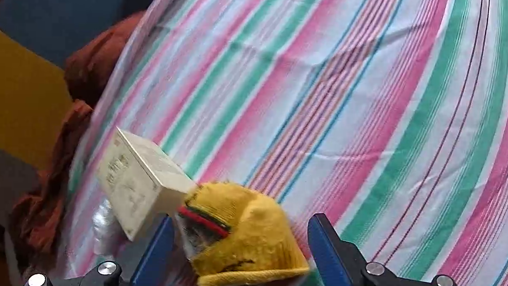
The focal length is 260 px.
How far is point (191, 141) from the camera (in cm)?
23.2
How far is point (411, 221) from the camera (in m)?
0.119
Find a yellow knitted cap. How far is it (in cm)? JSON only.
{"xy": [246, 241], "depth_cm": 13.2}
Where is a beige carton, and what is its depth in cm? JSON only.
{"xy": [139, 186], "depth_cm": 17.5}
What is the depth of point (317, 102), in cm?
17.7
